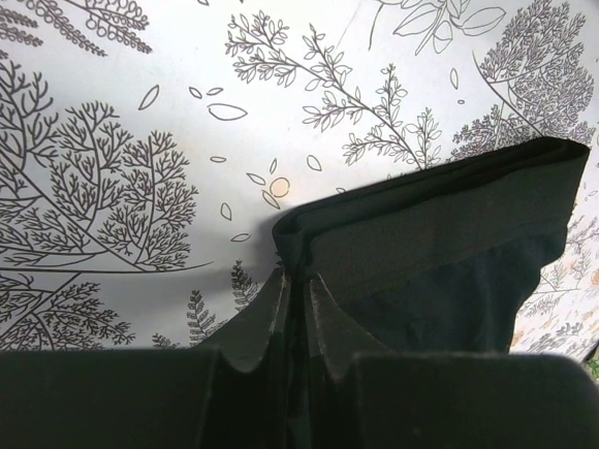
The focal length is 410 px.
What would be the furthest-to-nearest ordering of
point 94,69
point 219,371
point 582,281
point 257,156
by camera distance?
1. point 582,281
2. point 257,156
3. point 94,69
4. point 219,371

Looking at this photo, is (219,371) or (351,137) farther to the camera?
(351,137)

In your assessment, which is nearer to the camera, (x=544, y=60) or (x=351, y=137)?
(x=351, y=137)

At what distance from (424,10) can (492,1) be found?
30 mm

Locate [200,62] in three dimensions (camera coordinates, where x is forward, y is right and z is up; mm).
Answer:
(103, -25, 41)

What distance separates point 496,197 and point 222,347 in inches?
6.00

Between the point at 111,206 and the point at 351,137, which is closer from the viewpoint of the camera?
the point at 111,206

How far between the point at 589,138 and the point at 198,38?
0.219m

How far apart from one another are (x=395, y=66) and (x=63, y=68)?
3.76 inches

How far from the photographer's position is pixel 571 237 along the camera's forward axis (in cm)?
27.7

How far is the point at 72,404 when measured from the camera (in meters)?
0.031

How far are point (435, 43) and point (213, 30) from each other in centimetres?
7.7

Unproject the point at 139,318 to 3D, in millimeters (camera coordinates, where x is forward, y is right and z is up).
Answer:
(134, -53, -31)

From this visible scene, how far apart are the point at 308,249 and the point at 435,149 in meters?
0.066

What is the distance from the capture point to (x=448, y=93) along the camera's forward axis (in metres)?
0.150

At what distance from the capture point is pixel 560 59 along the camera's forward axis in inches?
6.77

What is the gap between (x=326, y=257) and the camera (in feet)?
0.504

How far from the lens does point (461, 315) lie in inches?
8.87

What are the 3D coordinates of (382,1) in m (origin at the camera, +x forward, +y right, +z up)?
(0.119, 0.024, 0.065)

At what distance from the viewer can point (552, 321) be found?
1.159ft

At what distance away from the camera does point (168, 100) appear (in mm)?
104

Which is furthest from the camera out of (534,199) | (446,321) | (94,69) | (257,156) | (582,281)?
(582,281)

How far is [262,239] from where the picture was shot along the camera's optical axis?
0.468 feet
